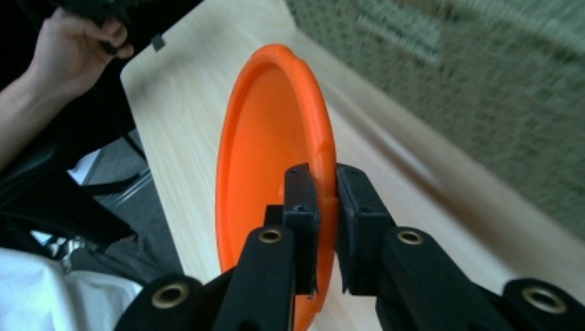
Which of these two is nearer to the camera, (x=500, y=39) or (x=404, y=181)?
(x=500, y=39)

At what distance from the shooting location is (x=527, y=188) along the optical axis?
18.5cm

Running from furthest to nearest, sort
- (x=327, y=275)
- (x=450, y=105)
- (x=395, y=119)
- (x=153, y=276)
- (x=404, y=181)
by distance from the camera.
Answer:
(x=153, y=276) > (x=395, y=119) > (x=404, y=181) > (x=450, y=105) > (x=327, y=275)

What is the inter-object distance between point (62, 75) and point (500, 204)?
48.1 centimetres

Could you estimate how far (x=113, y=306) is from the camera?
0.332 m

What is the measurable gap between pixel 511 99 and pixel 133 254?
0.455 meters

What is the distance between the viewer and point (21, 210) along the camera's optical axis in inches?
17.24

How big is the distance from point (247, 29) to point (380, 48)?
252mm

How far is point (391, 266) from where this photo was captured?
0.065 meters

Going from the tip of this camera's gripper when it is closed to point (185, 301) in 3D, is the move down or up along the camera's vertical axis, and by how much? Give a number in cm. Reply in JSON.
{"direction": "down", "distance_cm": 1.8}

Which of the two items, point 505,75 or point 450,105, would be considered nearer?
point 505,75

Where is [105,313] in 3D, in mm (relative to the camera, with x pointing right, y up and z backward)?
(-202, -161, -322)

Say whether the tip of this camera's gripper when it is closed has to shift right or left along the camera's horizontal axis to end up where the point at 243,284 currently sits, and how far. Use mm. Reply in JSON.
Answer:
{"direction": "left", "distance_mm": 18}

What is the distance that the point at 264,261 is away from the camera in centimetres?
6.2

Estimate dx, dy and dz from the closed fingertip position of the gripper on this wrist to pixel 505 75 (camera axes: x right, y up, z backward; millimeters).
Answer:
(95, 50, -32)

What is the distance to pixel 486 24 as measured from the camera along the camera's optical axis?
13.6cm

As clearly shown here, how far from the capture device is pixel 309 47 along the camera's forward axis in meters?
0.352

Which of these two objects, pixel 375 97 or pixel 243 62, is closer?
pixel 375 97

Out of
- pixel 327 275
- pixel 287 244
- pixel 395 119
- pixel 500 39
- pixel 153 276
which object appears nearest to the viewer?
pixel 287 244

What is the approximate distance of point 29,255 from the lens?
339mm

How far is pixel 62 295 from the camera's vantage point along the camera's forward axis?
1.018 feet

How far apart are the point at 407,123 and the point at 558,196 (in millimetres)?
115

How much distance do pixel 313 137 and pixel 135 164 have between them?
1623mm

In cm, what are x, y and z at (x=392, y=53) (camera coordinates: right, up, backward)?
(7.4, 8.3, -22.1)

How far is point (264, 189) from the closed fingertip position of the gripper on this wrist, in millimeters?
104

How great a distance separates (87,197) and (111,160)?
1278 millimetres

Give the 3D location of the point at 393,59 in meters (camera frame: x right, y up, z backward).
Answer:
(0.077, 0.080, -0.226)
